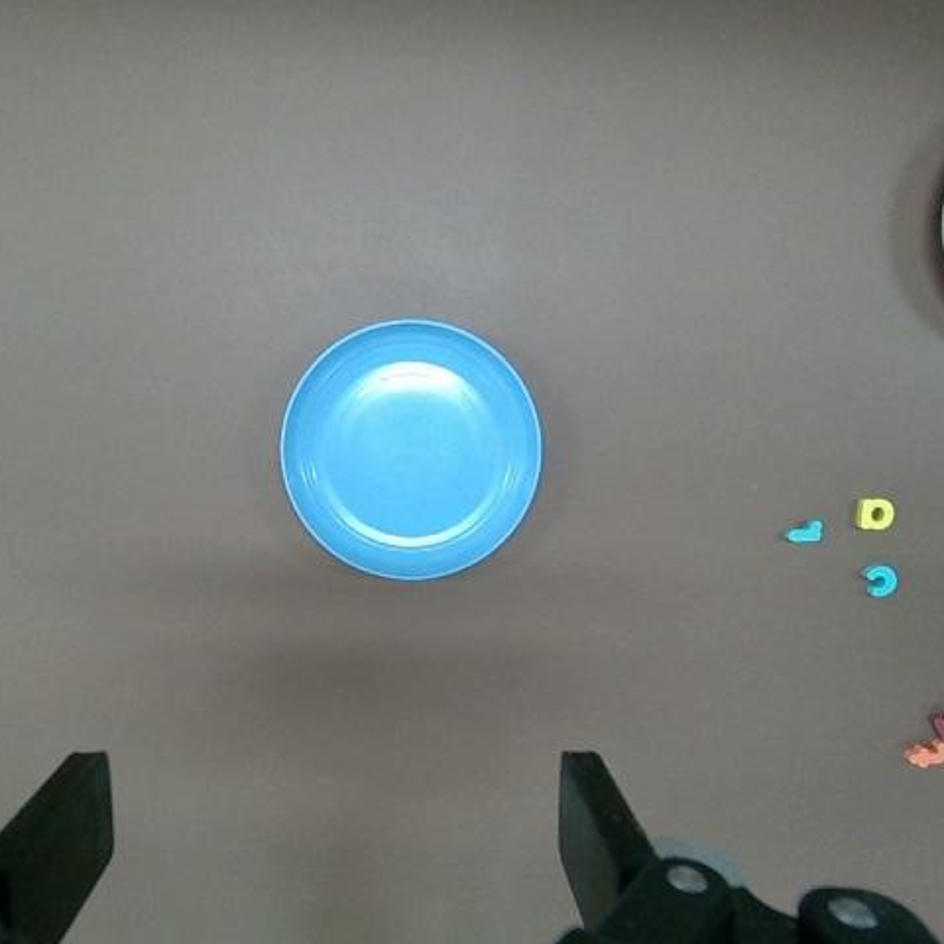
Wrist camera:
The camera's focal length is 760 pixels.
viewer distance to the blue plate: 590 mm
width of the blue plate: 196 mm
